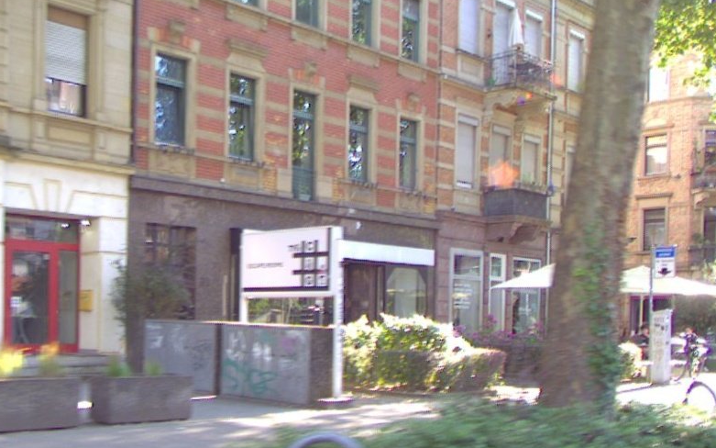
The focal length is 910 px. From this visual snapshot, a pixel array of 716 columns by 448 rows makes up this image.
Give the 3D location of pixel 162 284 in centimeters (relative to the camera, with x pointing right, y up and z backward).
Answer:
(-378, -109, -1742)

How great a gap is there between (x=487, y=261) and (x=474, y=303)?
4.29 ft

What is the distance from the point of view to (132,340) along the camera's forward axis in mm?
18043

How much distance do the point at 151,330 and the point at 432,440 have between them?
12027mm

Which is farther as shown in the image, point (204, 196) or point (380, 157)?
point (380, 157)

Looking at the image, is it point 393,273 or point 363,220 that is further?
point 393,273

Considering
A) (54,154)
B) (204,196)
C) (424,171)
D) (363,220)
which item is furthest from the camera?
(424,171)

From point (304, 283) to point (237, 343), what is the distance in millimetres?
1552

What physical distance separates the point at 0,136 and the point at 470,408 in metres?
12.5

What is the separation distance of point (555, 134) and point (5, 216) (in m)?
20.7

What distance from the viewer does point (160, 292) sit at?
1776 cm

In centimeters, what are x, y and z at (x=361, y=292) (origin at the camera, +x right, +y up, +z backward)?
(6, -183, -2569)

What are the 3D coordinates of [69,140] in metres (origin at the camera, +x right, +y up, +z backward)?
(-5.81, 1.67, -18.01)

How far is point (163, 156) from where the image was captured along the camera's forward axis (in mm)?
19961

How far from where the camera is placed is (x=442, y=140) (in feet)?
93.1

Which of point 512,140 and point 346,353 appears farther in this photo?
point 512,140

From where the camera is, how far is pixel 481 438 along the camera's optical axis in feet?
18.7

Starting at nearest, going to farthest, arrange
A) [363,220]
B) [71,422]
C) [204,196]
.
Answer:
1. [71,422]
2. [204,196]
3. [363,220]

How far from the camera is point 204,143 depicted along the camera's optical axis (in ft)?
68.8

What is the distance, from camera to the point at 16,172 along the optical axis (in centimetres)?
1693

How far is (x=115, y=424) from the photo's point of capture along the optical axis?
10.7m

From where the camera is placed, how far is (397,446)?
18.1 feet

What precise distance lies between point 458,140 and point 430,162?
1523mm
